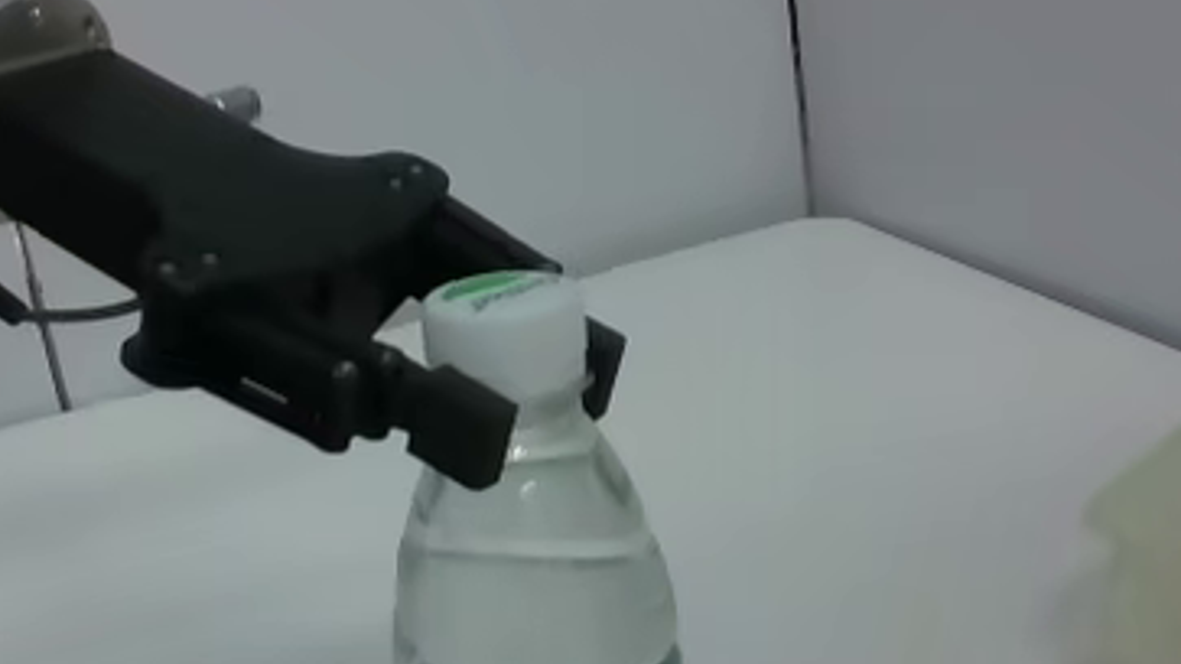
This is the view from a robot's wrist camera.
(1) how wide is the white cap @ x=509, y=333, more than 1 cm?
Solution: yep
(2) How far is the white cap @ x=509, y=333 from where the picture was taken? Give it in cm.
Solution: 38.2
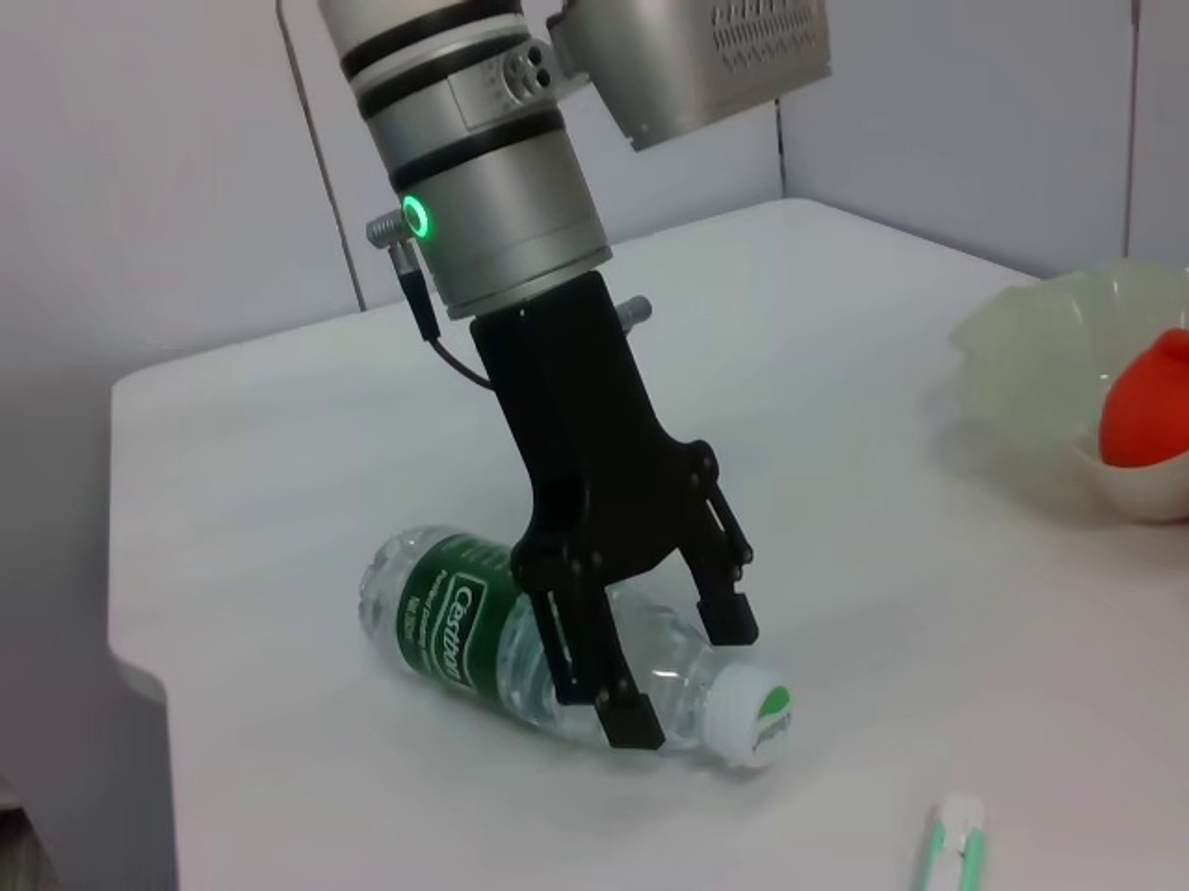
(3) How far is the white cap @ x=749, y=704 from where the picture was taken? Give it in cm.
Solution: 37.0
